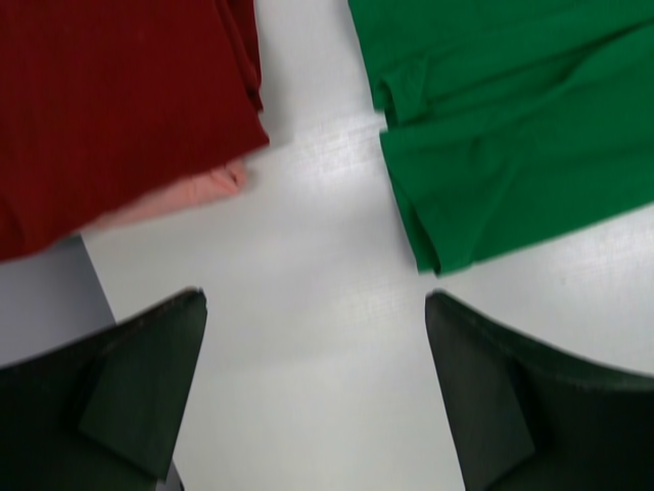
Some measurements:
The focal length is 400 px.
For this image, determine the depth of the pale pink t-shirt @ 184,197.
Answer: 11.4 in
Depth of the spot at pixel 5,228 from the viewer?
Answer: 10.6 in
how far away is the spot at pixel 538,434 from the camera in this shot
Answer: 2.7 in
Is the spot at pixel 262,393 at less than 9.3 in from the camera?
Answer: no
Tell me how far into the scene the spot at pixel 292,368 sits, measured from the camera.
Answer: 13.0 in
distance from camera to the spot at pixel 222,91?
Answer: 9.2 in
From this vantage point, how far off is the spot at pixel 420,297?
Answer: 11.6 in
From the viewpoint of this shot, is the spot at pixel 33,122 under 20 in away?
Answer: yes
